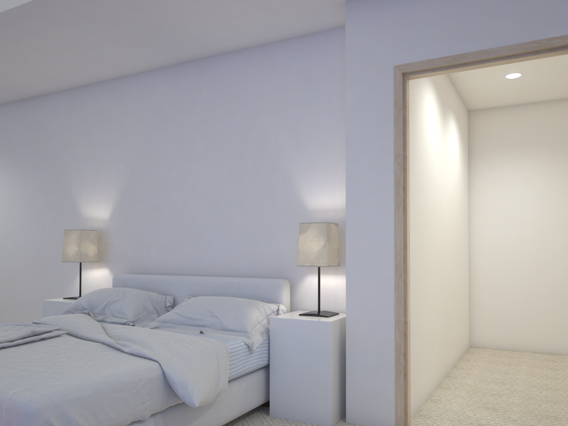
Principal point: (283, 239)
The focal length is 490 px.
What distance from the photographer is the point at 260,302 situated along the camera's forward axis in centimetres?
318

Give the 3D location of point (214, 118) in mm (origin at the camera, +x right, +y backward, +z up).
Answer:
(-531, -3749, 919)

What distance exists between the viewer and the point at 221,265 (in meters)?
3.69

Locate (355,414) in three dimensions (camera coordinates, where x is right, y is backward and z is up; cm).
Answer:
(42, -285, -101)

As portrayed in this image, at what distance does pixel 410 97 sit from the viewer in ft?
9.92

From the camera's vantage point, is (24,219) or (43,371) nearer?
(43,371)

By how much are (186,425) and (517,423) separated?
75.2 inches

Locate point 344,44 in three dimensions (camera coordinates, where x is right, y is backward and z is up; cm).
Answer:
(40, -326, 129)

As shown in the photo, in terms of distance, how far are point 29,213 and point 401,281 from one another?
3.78 meters

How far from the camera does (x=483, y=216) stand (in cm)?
514

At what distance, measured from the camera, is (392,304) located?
109 inches

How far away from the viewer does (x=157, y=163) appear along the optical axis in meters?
4.01

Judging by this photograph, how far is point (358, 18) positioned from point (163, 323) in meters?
2.24

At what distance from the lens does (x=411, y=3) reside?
2.75 meters

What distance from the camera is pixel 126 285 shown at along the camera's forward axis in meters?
3.91

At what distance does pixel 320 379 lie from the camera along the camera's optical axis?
2.84 metres

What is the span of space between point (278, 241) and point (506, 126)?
3.06 meters

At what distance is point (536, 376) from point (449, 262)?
1.13 metres

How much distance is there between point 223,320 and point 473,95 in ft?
11.0

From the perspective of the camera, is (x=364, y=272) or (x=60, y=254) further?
(x=60, y=254)

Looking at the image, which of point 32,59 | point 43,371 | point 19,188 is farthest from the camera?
point 19,188

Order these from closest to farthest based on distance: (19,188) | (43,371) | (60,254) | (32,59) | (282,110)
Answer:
(43,371) → (282,110) → (32,59) → (60,254) → (19,188)
